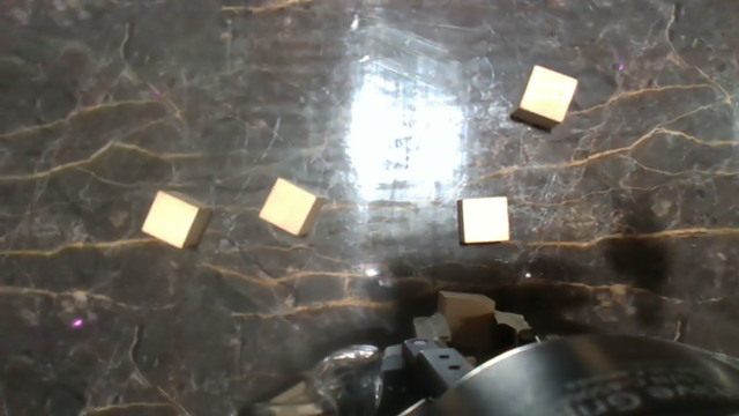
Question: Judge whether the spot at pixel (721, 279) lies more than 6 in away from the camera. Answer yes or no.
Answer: Yes.

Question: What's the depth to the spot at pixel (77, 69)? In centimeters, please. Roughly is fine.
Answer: Roughly 25 cm from the viewpoint.

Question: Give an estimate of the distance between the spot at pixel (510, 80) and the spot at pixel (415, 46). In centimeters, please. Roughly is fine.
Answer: Close to 5 cm.

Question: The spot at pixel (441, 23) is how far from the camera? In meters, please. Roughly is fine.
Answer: 0.25 m.

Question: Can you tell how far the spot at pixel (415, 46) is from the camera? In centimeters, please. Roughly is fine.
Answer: Its depth is about 25 cm.

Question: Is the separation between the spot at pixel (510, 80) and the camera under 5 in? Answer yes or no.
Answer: No.

